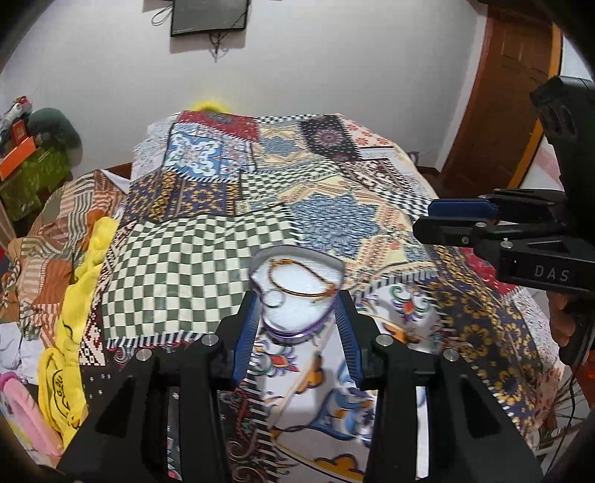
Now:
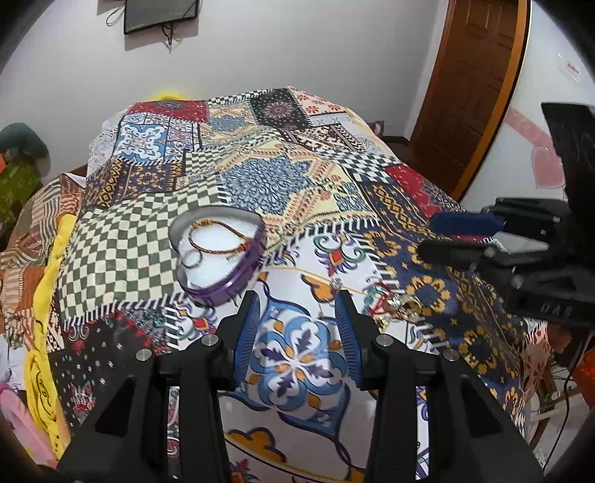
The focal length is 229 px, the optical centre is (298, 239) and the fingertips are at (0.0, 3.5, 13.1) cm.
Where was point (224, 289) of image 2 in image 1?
[309, 332]
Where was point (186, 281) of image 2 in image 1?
[265, 319]
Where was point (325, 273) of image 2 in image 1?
[401, 321]
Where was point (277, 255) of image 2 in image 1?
[355, 300]
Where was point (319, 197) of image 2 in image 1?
[389, 246]
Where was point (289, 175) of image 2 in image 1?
[357, 218]
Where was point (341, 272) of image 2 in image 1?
[413, 320]
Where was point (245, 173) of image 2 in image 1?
[313, 210]
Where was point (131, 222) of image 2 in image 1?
[195, 246]
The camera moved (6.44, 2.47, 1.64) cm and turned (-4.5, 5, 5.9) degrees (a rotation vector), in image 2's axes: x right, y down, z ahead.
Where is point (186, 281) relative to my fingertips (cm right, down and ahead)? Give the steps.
Match in image 1: (265, 319)
Lens distortion: too large to triangulate
Depth ≈ 18.2 cm
Right of the camera ≈ -9.8 cm
Down from the camera ≈ 3.7 cm
Offset = (right, down, depth) - fingertips = (-9.8, 3.7, 18.2) - (0.0, 3.5, 13.1) = (-9.8, 0.2, 5.1) cm
Between the fingers? no
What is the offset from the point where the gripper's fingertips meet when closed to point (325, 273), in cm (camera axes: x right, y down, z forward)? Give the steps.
Match in image 1: (401, 321)
Lens distortion: too large to triangulate
Depth ≈ 19.0 cm
Right of the camera = (x - centre x) · depth / focal length = (325 - 298) · 19.0 / 229 = 2.2 cm
Down from the camera = (y - centre y) · depth / focal length = (273 - 239) · 19.0 / 229 = 2.8 cm
Offset = (right, down, depth) - fingertips = (2.2, 2.8, 19.0) - (0.0, 3.5, 13.1) = (2.2, -0.7, 5.9) cm
Between the fingers? no
